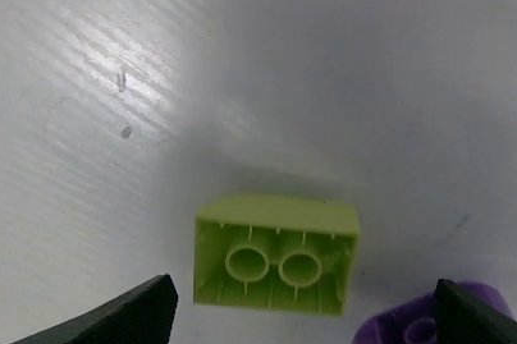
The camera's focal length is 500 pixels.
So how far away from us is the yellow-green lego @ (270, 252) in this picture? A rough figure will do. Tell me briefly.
15 centimeters from the camera.
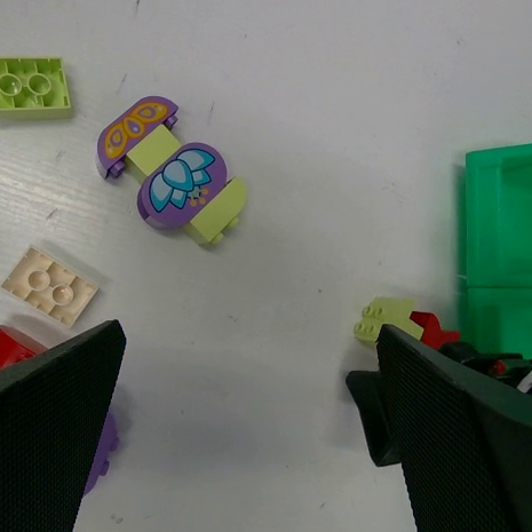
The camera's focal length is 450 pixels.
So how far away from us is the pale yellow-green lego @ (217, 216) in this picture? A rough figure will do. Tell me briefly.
30 centimeters from the camera.
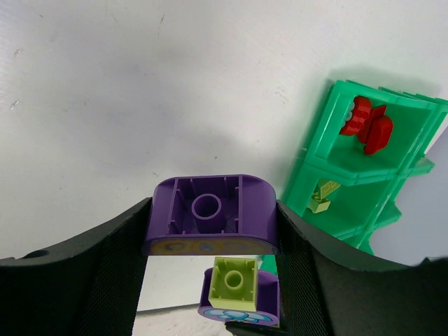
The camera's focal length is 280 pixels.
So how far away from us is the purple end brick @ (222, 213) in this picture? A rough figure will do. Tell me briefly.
12 centimeters from the camera.
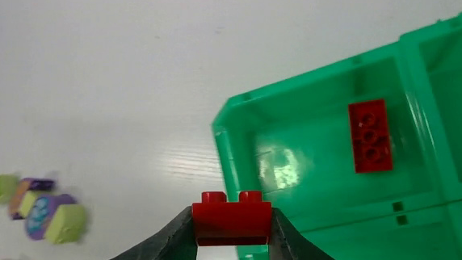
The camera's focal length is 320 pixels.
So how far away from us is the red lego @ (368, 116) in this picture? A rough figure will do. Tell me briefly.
28 centimeters from the camera.
